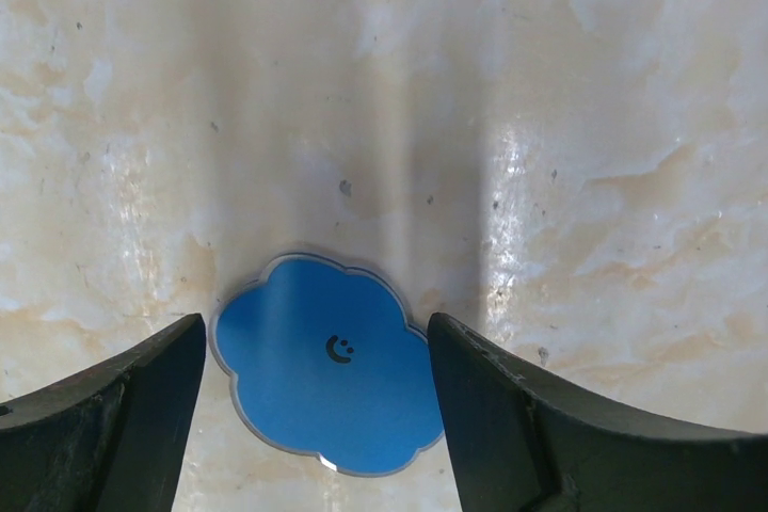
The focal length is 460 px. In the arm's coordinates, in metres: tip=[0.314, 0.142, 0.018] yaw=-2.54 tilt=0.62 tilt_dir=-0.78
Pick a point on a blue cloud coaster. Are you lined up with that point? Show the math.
Blue cloud coaster: at (320, 349)
Going straight down, the gripper lands at: (319, 315)
Gap right in the picture ≈ 0.000 m
Gap up in the picture ≈ -0.012 m
Picture right, in the arm's axes = (cos(yaw), sin(yaw)) = (cos(-2.54), sin(-2.54)) = (-0.824, -0.566)
Picture up, in the arm's axes = (-sin(yaw), cos(yaw)) = (0.566, -0.824)
Move = gap right · picture right + gap up · picture up = 0.000 · (-0.824, -0.566) + (-0.012) · (0.566, -0.824) = (-0.007, 0.010) m
Goal = tip + move = (0.314, 0.142) + (-0.007, 0.010) = (0.307, 0.152) m
Length of the move = √((-0.007)² + 0.010²) = 0.012 m
Lined up (within 0.02 m)? 0.012 < 0.02, so yes
